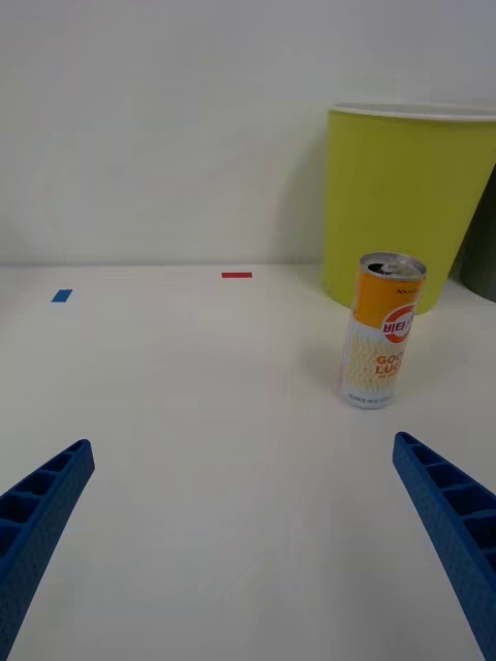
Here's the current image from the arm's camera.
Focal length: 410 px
Q: Tell me if the light green bin at pixel [405, 201] is nearer to the camera than 30 in. Answer yes or no.
A: yes
Q: Tell me if pixel [155, 20] is nearer to the camera than 12 in. Answer yes or no.
A: no
Q: Tell me if pixel [276, 114] is nearer to the camera than 10 in. Answer yes or no.
A: no
